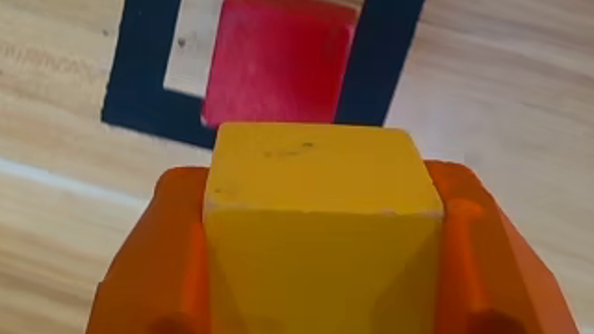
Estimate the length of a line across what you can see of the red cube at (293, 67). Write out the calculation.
Actual size: about 3.9 cm
Edge pixels: (215, 51), (342, 77)
Size in pixels = sqrt((342 - 215)^2 + (77 - 51)^2) = 130 px
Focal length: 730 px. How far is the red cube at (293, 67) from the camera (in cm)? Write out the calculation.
Distance from the camera = focal length * actual size / size in pixels = 730 * 3.9 / 130 = 21.9 cm
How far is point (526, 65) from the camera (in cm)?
25.2
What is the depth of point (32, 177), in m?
0.288
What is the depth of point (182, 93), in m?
0.270
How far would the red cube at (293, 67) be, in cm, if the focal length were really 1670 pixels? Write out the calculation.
Distance from the camera = focal length * actual size / size in pixels = 1670 * 3.9 / 130 = 50.1 cm
